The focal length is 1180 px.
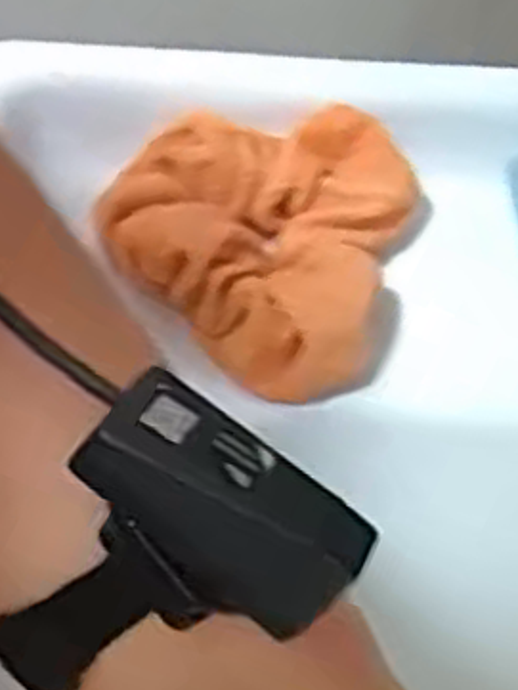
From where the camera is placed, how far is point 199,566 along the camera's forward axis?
0.932ft

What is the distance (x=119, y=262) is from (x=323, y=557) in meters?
0.20

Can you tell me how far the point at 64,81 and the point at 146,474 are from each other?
0.27 meters

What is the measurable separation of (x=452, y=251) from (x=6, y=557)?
0.25 meters

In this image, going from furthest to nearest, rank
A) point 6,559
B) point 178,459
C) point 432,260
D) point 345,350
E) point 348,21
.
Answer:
1. point 348,21
2. point 432,260
3. point 345,350
4. point 6,559
5. point 178,459

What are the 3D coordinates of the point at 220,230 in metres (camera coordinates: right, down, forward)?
(-0.014, -0.043, 0.453)

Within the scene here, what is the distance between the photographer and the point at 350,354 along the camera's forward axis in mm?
439

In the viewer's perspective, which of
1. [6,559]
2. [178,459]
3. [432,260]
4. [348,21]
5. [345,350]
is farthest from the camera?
[348,21]

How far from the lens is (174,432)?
0.28 meters

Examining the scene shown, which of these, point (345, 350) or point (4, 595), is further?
point (345, 350)

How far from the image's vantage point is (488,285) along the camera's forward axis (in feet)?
1.57

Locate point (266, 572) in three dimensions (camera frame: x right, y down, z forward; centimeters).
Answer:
(0.2, 5.4, 28.0)

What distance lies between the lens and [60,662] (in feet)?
1.04

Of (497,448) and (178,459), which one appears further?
(497,448)

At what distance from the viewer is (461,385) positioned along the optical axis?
461 mm

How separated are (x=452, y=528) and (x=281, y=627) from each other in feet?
0.70

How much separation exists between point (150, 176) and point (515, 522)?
8.00 inches

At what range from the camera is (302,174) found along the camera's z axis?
472 mm

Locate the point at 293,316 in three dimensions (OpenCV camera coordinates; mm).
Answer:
(13, -11, 444)

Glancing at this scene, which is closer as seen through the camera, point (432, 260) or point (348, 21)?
point (432, 260)

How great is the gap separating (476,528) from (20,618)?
227mm

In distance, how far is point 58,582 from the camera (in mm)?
307

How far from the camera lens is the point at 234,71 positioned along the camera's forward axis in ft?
1.61
